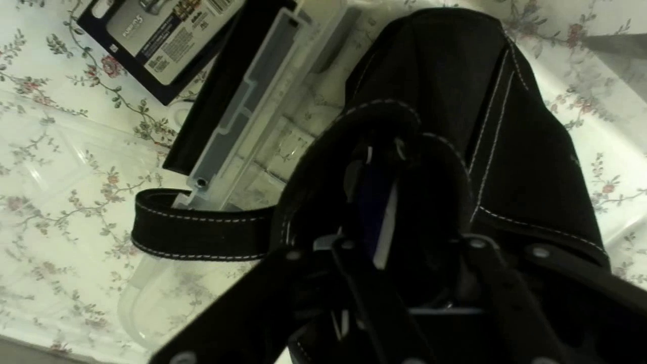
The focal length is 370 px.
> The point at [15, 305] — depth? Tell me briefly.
Roughly 0.611 m from the viewpoint.
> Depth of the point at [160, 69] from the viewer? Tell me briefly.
0.432 m.
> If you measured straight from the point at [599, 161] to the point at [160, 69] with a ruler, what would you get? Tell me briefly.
~0.544 m
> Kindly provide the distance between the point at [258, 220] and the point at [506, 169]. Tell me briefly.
Approximately 0.222 m.
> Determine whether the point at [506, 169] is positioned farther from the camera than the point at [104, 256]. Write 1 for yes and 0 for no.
0
